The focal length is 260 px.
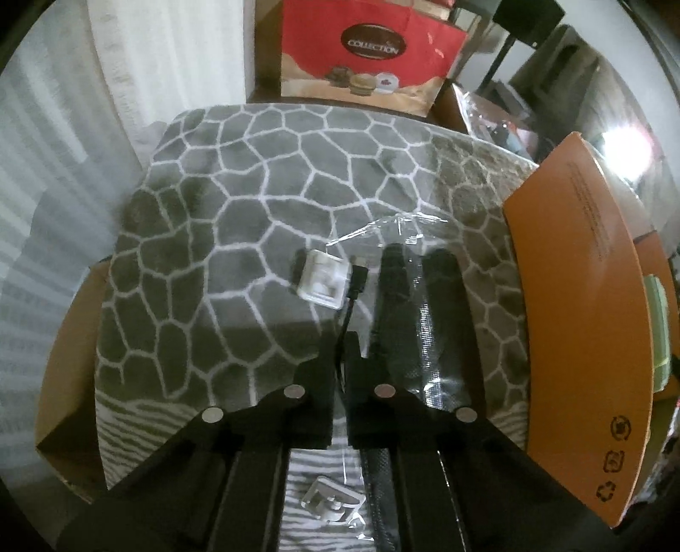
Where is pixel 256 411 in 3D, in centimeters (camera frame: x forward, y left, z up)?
(7.0, 2.5, -4.2)

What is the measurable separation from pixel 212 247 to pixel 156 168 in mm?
89

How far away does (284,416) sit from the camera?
0.069 meters

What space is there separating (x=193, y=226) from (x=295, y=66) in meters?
0.433

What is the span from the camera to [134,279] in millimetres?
121

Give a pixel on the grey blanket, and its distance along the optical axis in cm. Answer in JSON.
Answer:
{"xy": [238, 204], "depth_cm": 14.7}

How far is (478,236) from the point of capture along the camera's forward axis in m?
0.166

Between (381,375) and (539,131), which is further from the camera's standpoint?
(539,131)

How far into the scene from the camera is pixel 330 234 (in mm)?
149

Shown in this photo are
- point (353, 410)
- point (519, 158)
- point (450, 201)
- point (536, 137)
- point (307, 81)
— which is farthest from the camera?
point (536, 137)

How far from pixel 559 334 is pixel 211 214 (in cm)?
22.4

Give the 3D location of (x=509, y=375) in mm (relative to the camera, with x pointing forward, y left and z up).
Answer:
(135, -111, -66)

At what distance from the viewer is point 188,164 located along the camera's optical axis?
0.151m

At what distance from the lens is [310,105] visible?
0.608ft

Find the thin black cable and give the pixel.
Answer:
(355,289)

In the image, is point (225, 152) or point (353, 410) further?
point (225, 152)

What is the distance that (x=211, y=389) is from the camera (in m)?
0.111

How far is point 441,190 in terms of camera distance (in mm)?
174

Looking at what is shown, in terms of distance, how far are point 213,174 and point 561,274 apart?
0.232m
